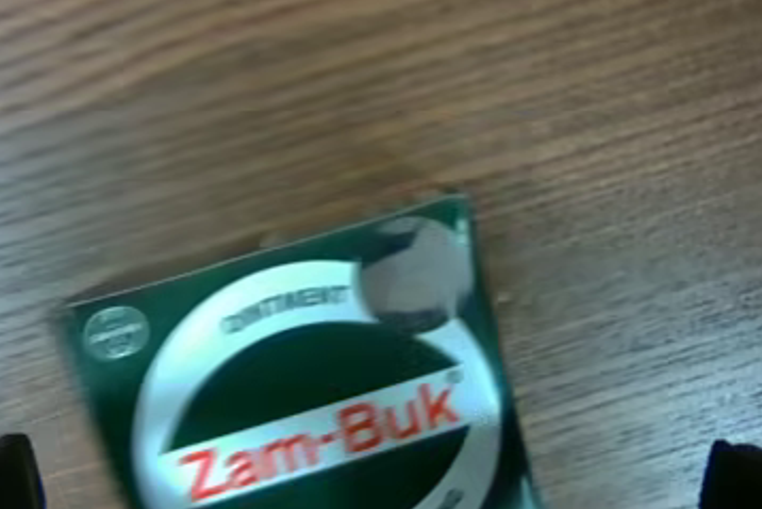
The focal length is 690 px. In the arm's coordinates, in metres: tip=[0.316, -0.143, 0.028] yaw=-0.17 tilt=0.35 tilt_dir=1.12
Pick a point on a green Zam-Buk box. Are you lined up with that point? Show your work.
Green Zam-Buk box: at (301, 405)
Spot straight below the gripper: (380, 431)
Error right in the image ≈ -0.013 m
Error up in the image ≈ 0.004 m
Image right, in the arm's axes = (cos(yaw), sin(yaw)) = (cos(-0.17), sin(-0.17)) = (0.986, -0.169)
Image up, in the arm's axes = (-sin(yaw), cos(yaw)) = (0.169, 0.986)
Move = error right * image right + error up * image up = -0.013 * (0.986, -0.169) + 0.004 * (0.169, 0.986) = (-0.012, 0.006) m
New position = tip + move = (0.316, -0.143) + (-0.012, 0.006) = (0.304, -0.137) m
Distance to move = sqrt((-0.012)^2 + 0.006^2) = 0.013 m
Lined up (within 0.02 m)? 0.013 < 0.02, so yes
